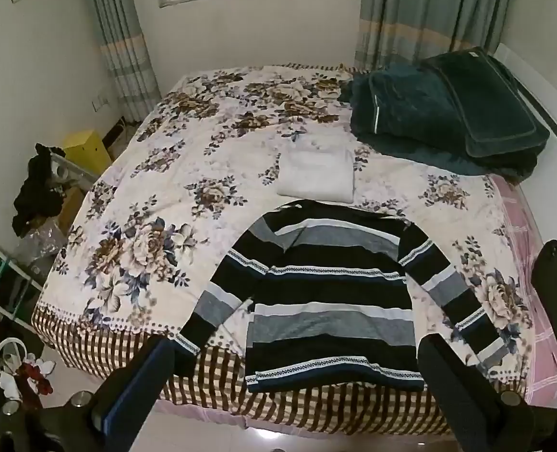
Is the distance from the camera to the striped sweater near (321, 303) greater than the distance to point (208, 5)? Yes or no?
No

Is the distance from the camera to the folded white cloth near (317, 173) greater than the distance to point (268, 122)? Yes or no?
No

Is the distance from the camera to point (211, 219) greater than the distance to point (392, 292)? Yes or no?
Yes

Is the distance from the camera to the bed near (139, 192) greater than the distance to point (497, 315)? Yes or no?
Yes

